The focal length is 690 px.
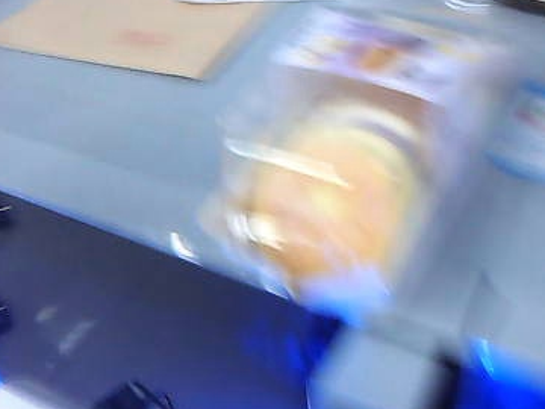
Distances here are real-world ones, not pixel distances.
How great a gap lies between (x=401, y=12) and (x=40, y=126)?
200 millimetres

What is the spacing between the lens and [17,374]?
578mm

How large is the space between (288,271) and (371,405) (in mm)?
52

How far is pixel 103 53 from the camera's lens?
1.246 feet

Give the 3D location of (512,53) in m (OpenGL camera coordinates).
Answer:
(0.122, 0.077, -0.339)

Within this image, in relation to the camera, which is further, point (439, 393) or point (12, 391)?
point (12, 391)

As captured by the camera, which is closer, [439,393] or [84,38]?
[439,393]

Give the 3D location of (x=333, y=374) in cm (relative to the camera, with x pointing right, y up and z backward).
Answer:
(2.1, -5.7, -23.5)

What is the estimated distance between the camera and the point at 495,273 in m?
0.245

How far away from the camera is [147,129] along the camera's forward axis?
330 mm

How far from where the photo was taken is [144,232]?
0.929 ft

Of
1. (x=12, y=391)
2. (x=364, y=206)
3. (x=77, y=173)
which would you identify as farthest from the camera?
(x=12, y=391)

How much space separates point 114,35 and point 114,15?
0.022m

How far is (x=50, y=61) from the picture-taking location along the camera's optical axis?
1.252ft

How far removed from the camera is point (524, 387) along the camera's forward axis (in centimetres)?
22.0

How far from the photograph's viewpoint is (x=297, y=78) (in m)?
0.245

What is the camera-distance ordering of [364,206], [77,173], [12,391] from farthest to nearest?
1. [12,391]
2. [77,173]
3. [364,206]

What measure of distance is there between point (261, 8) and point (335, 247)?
0.703ft

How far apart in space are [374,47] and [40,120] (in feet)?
0.596

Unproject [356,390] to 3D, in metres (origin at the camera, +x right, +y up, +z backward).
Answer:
(0.028, -0.061, -0.229)

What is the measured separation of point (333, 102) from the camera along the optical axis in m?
0.243

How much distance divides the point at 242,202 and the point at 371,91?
59mm

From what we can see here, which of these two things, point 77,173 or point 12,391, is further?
point 12,391
